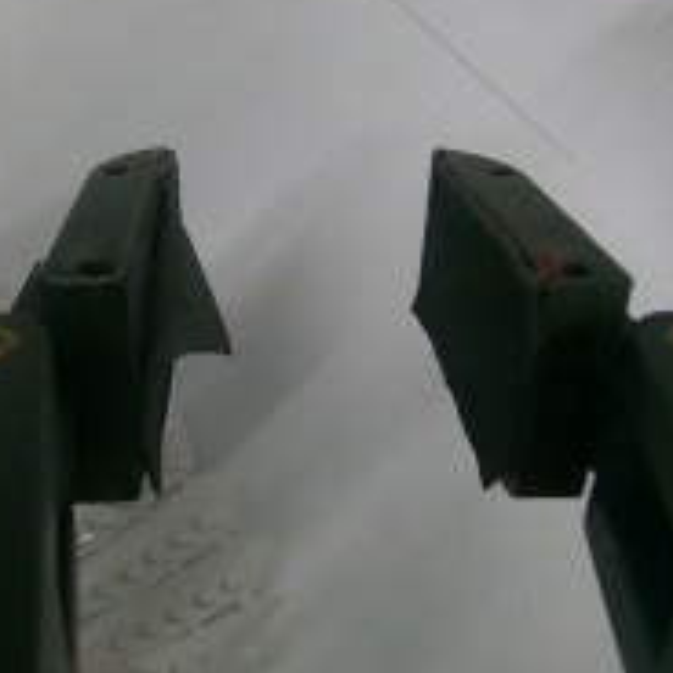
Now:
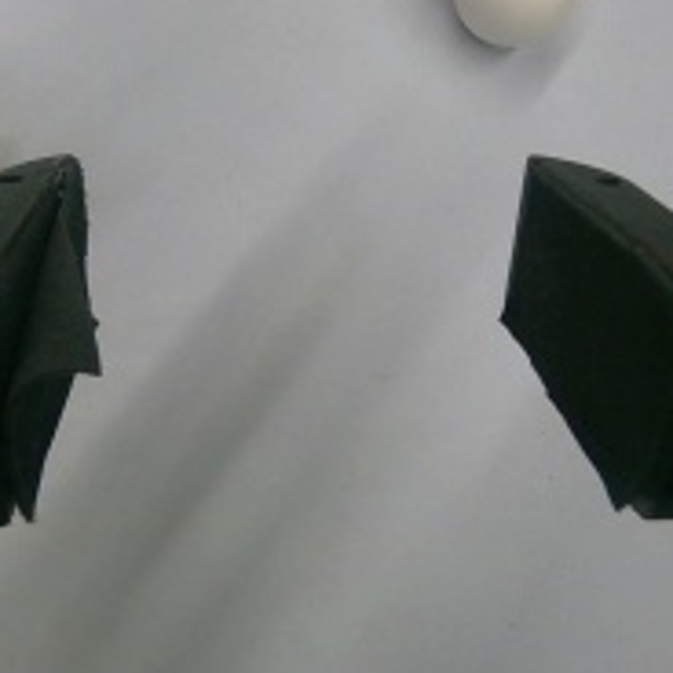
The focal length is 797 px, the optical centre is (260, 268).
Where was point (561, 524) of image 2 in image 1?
out of view
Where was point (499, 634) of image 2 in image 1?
out of view
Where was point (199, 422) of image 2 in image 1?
out of view
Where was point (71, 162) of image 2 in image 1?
on the gripper
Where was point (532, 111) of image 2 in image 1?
out of view
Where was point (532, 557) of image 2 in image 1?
out of view
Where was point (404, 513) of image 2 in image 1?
out of view
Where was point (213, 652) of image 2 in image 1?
out of view
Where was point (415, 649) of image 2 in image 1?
out of view
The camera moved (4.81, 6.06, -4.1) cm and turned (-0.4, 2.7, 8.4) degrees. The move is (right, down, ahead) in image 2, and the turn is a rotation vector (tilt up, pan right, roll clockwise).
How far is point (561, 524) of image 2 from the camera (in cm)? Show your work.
Match in image 1: out of view, so can't triangulate
Depth: about 16.2 cm
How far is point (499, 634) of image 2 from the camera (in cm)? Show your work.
Match in image 1: out of view, so can't triangulate
Depth: about 15.6 cm
